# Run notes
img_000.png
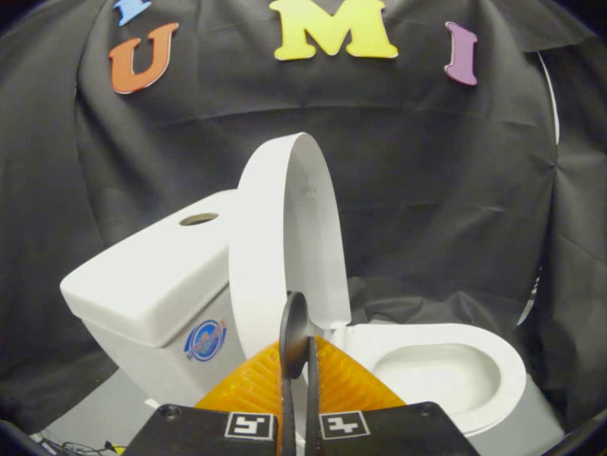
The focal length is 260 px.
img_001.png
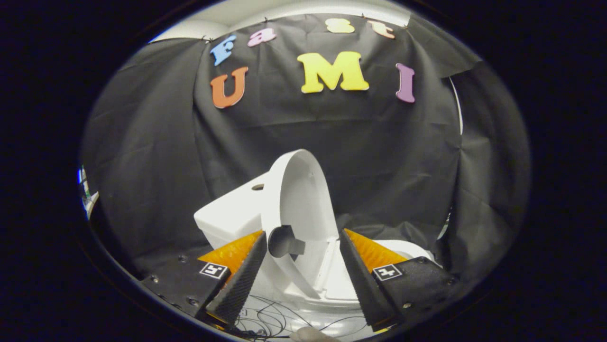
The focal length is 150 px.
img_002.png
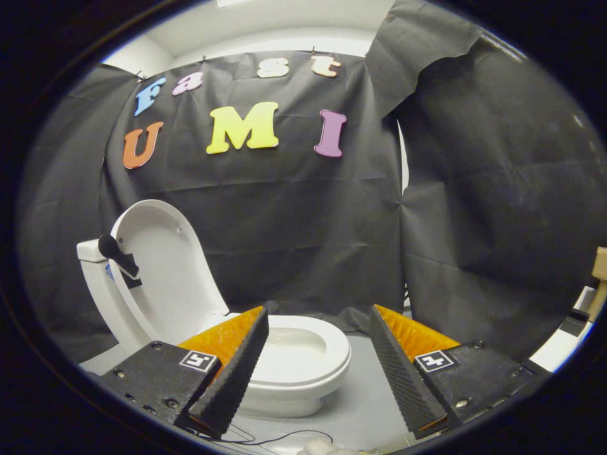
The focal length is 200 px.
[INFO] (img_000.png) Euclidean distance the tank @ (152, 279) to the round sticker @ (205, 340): 7.2 centimetres
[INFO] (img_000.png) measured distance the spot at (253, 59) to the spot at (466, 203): 96.8 centimetres
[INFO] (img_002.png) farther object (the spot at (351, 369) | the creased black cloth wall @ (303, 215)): The creased black cloth wall @ (303, 215)
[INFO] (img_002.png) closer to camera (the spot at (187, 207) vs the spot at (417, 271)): The spot at (417, 271)
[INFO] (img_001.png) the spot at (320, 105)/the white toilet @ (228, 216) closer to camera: The white toilet @ (228, 216)
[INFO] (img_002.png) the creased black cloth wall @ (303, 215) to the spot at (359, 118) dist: 70.4 centimetres
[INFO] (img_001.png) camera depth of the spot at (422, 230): 85.2 centimetres
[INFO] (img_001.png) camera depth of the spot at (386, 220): 102.2 centimetres
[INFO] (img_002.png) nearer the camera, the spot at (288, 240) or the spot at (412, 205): The spot at (412, 205)
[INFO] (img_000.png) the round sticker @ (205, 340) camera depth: 18.8 centimetres
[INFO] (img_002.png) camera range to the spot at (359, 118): 95.0 centimetres
